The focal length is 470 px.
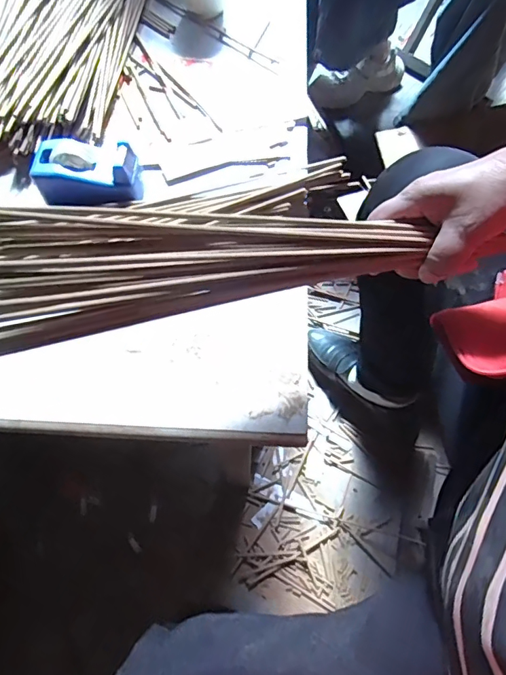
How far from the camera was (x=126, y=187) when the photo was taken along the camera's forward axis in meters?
0.447

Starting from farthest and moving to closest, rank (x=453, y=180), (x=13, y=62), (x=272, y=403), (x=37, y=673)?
1. (x=37, y=673)
2. (x=13, y=62)
3. (x=272, y=403)
4. (x=453, y=180)

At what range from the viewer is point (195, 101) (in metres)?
0.528

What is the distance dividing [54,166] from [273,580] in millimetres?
626

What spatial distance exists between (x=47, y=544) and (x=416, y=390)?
2.013 feet

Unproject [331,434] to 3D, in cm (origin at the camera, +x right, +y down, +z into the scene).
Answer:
(12.9, 15.9, 79.5)

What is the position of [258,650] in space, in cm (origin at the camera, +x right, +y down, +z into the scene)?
(0.3, 20.3, 32.2)

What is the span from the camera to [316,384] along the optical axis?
83.2 centimetres

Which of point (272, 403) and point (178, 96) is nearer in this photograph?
point (272, 403)

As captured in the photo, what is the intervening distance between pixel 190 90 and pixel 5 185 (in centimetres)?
23.9

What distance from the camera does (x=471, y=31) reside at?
636 millimetres

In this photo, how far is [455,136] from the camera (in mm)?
782

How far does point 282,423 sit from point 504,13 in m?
0.669

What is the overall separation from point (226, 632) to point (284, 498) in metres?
0.428

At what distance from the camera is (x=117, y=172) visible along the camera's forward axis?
43.3 cm

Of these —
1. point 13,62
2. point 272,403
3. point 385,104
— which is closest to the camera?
point 272,403

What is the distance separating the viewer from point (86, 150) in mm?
447

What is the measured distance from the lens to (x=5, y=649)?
0.690 m

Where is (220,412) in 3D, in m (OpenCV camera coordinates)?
(-0.026, 0.058, 0.374)

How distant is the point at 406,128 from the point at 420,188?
1.691 feet

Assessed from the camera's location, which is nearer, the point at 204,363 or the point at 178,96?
the point at 204,363

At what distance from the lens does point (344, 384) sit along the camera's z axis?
0.784m

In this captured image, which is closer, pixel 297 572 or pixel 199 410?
pixel 199 410
